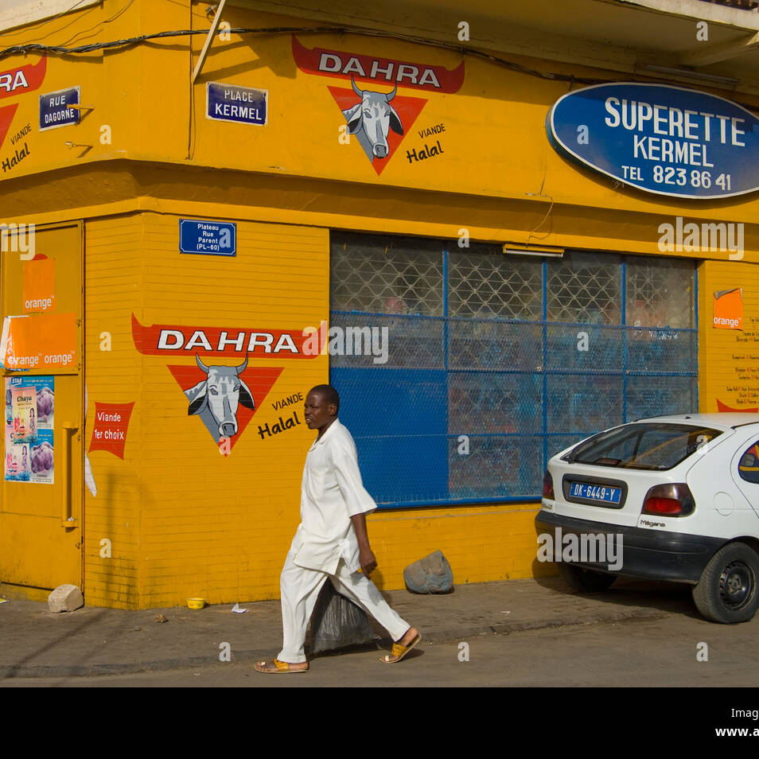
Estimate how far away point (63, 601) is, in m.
8.12
